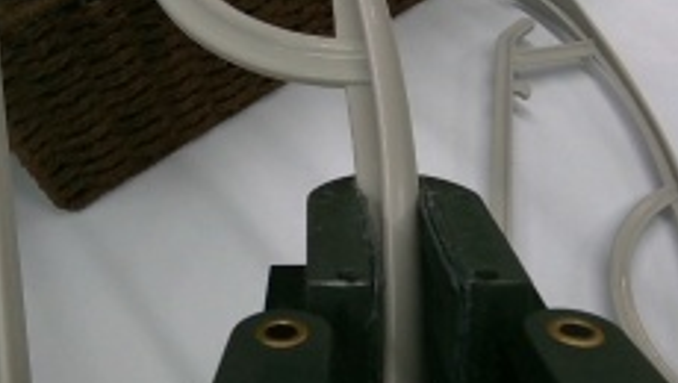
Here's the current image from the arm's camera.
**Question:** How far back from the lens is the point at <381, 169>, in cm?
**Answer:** 10.6 centimeters

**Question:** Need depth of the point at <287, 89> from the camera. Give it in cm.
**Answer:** 38.2 centimeters

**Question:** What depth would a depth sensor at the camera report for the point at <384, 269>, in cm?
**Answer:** 9.7 centimeters

